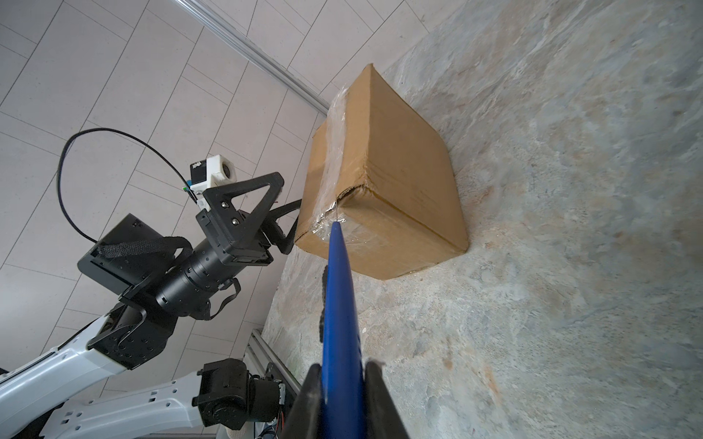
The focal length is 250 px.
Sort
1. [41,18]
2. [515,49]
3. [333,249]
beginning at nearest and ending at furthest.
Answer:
[333,249], [515,49], [41,18]

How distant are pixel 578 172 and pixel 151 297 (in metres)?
0.454

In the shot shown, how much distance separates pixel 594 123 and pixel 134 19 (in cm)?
94.7

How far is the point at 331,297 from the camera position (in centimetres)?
10.4

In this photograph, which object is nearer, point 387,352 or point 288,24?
point 387,352

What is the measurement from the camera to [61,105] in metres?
0.563

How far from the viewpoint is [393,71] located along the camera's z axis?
23.40 inches

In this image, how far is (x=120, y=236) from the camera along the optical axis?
25.5 centimetres

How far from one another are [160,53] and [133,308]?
691 mm

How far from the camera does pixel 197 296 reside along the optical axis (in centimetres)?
30.0

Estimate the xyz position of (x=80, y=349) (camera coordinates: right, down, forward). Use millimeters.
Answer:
(-291, 116, 276)

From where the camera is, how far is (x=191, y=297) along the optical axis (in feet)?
0.972

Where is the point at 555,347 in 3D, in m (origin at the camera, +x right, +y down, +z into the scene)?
(0.170, 0.080, 0.192)

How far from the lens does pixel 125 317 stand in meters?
0.282

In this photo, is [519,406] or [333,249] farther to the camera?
[519,406]

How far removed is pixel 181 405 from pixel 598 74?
0.624 metres

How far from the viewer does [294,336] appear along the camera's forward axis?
0.539 meters

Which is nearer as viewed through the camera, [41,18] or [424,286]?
[424,286]

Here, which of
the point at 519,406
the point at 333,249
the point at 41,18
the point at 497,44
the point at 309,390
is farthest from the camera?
the point at 41,18

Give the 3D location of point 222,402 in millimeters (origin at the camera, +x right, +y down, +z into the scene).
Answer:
(-181, 241, 387)

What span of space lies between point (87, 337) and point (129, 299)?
0.066 m

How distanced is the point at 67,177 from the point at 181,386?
21.27 inches

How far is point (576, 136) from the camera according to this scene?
0.232m
